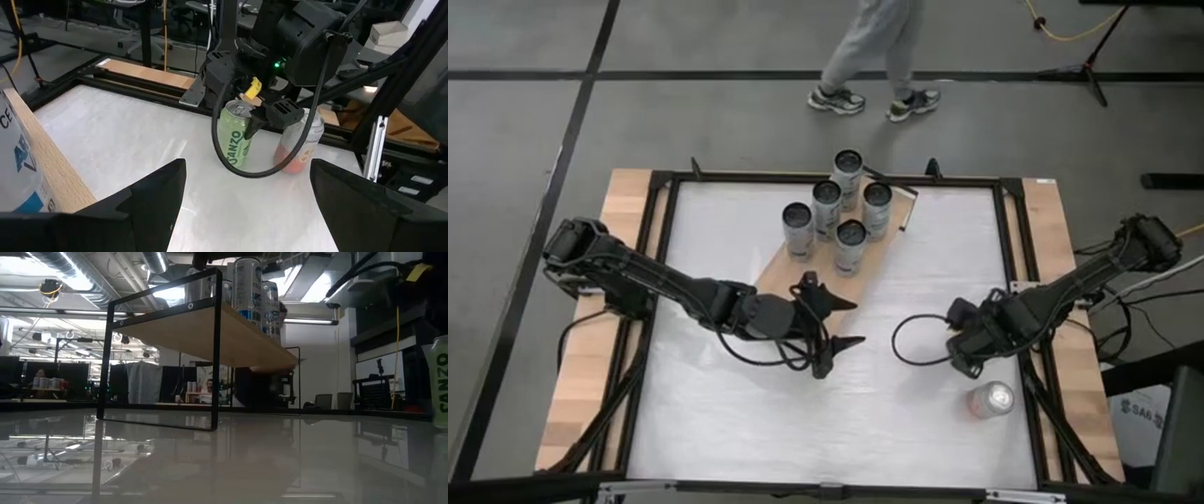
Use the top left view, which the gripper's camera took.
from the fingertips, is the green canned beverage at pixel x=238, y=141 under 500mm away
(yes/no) yes
